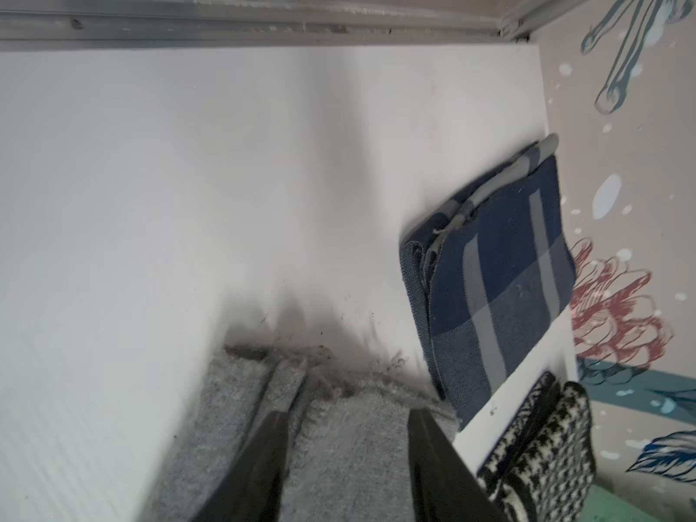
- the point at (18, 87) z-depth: 14.5 centimeters
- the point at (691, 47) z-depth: 33.5 centimeters
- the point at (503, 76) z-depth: 36.4 centimeters
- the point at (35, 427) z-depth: 15.5 centimeters
